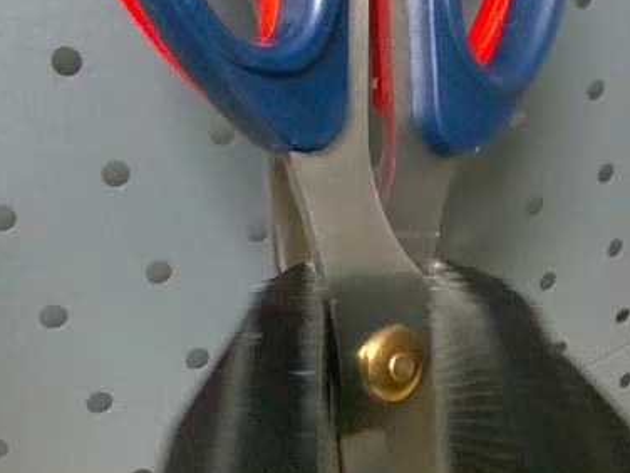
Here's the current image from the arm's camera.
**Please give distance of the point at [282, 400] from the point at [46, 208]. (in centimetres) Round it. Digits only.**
10

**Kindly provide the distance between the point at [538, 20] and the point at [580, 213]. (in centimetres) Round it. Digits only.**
10

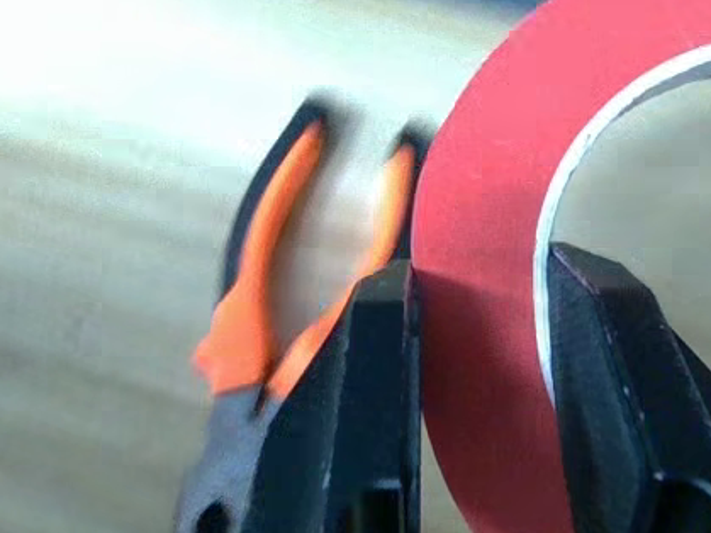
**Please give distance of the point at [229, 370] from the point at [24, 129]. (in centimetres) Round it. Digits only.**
12

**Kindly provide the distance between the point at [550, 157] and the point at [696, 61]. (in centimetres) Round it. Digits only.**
3

